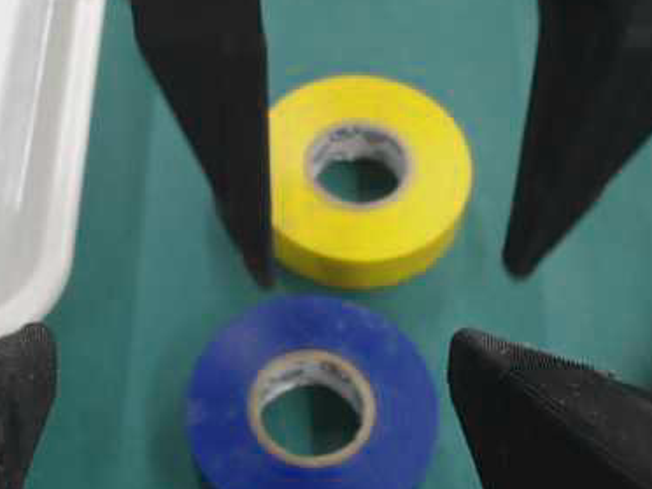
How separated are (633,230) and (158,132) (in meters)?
0.171

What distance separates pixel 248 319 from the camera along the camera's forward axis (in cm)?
34.6

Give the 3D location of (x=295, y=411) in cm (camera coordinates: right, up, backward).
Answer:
(-1.0, -5.2, -35.0)

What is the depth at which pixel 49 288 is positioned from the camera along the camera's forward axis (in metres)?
0.320

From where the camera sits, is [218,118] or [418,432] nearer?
[218,118]

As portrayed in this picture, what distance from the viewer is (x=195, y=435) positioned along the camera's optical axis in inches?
12.79

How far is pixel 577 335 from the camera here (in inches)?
14.60

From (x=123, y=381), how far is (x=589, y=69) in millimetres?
193

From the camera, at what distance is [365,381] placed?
0.338 m

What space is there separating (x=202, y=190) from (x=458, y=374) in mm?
241

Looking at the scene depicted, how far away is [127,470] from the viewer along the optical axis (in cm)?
33.6

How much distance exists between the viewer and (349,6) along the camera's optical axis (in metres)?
0.441

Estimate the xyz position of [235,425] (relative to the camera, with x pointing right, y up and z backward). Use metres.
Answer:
(-0.027, -0.053, -0.328)

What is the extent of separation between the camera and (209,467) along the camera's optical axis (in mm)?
320

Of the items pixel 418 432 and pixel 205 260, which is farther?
pixel 205 260

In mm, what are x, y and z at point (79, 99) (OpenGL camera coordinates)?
(-79, 47, -355)

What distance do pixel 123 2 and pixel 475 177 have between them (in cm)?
15.4

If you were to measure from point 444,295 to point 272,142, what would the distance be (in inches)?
3.07

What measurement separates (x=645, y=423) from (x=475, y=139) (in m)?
0.300

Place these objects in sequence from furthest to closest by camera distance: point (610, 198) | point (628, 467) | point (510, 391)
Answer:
1. point (610, 198)
2. point (510, 391)
3. point (628, 467)

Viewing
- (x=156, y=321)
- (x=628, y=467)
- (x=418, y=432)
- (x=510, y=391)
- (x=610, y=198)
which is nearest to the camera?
(x=628, y=467)

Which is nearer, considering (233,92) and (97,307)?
(233,92)

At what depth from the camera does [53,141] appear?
0.350m
